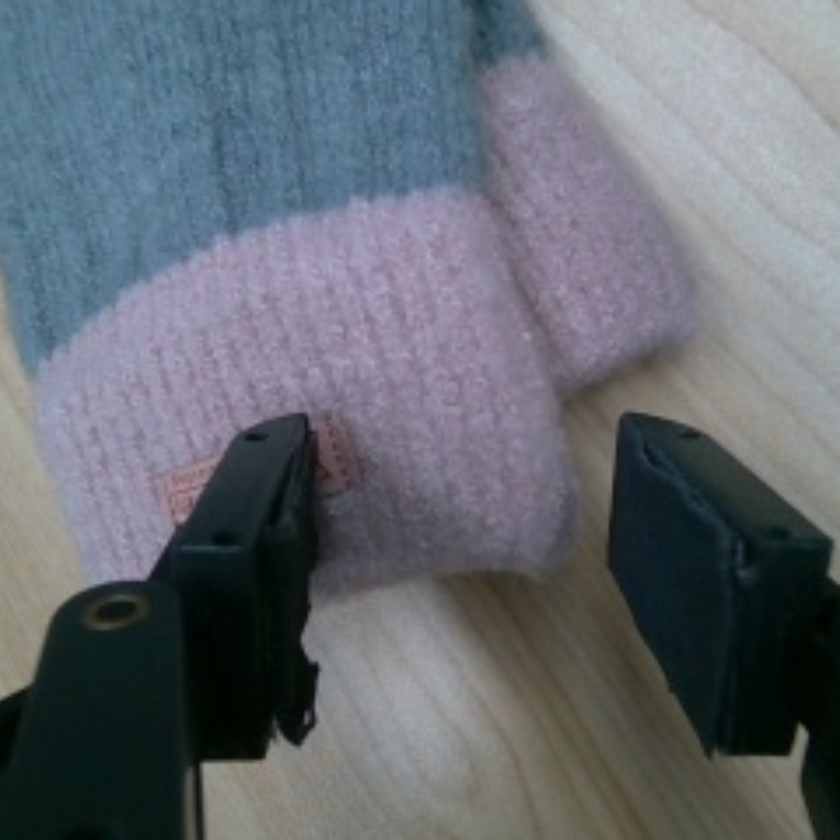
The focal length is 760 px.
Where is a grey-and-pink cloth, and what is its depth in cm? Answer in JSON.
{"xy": [320, 215], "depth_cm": 11.6}
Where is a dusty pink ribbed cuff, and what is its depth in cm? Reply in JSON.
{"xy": [344, 313], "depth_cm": 10.9}
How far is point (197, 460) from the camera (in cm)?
10.1
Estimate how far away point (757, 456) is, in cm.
11.7
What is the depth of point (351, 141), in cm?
11.7
